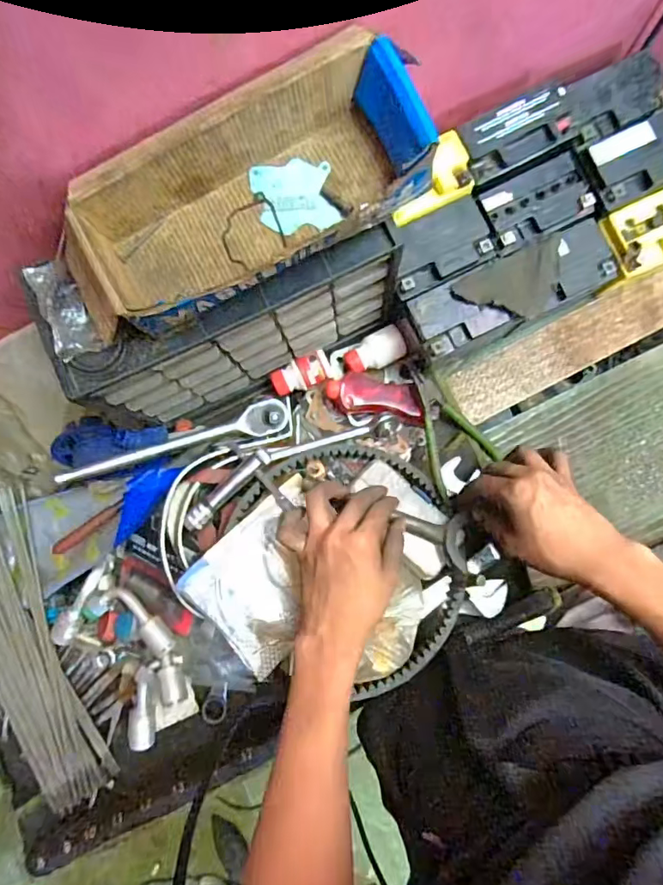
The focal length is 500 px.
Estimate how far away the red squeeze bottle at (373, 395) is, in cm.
57.9
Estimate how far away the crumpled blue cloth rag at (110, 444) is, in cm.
54.9
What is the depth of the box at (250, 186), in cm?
38.2
